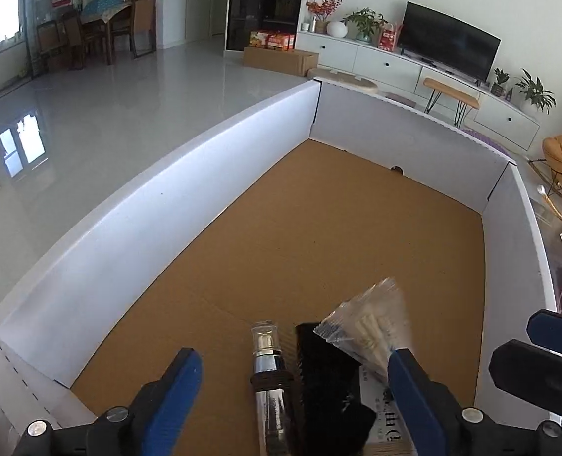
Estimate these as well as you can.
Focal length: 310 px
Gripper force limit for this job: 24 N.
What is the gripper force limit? The gripper force limit is 24 N.
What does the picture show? A gripper reaches over a large white-walled box with a brown base, holding a shiny silver cylinder, a black item and a clear plastic packet, in a room with a TV and plants.
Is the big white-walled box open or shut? Open
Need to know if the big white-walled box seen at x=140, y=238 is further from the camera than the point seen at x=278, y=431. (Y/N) Y
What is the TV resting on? A long white cabinet
